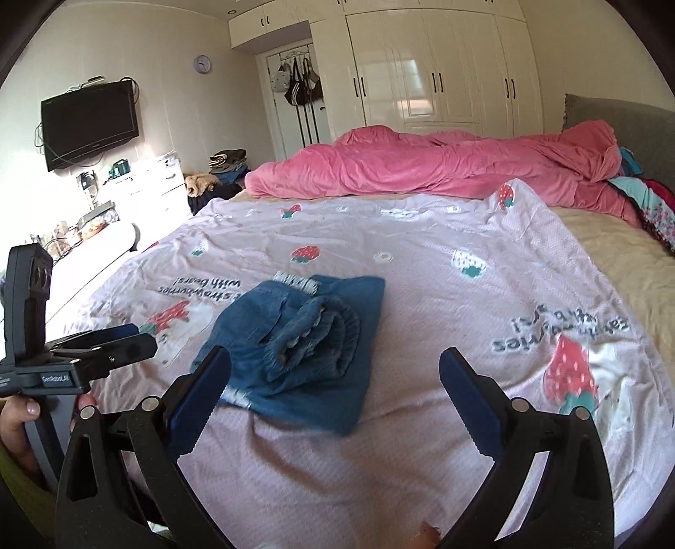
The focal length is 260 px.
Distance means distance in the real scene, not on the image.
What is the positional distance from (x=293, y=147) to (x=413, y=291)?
11.456 ft

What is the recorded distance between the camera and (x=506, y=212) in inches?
18.36

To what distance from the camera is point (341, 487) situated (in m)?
0.154

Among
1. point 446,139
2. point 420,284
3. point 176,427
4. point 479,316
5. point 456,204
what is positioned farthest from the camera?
point 446,139

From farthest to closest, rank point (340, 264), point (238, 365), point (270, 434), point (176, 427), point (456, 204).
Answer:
point (456, 204) > point (340, 264) > point (238, 365) > point (270, 434) > point (176, 427)

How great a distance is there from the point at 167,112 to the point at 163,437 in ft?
8.019

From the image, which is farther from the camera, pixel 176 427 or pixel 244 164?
pixel 244 164

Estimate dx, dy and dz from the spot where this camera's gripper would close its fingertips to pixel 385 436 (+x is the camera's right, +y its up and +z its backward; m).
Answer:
(0.042, -0.098, -0.059)

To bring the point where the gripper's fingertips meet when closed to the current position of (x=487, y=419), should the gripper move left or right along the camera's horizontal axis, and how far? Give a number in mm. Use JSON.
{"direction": "right", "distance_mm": 47}

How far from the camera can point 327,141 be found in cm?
308.6

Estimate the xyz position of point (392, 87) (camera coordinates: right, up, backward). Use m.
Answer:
(0.575, 1.924, -2.060)

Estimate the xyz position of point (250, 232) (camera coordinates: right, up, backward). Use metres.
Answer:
(-0.221, 0.119, -0.645)

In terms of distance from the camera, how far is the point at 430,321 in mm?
310

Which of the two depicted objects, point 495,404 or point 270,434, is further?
point 270,434

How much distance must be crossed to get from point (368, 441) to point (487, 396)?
15.5 centimetres

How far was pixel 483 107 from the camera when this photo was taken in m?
1.889

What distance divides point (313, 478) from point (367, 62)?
2.969 meters

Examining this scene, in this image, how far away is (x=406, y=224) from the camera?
0.551 m

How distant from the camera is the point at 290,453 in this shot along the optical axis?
0.608 feet

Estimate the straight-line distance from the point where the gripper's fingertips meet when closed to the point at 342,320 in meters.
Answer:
0.152

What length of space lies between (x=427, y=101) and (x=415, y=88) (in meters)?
0.185

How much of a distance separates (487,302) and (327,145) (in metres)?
0.788

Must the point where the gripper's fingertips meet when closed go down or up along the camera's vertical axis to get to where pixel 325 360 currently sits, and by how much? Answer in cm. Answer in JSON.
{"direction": "down", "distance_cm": 4.2}

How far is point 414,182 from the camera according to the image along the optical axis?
29.89 inches

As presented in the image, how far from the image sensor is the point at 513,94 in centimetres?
166.5

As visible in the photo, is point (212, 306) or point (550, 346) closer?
point (550, 346)

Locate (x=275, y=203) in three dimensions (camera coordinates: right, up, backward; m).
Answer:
(-0.186, 0.228, -0.764)
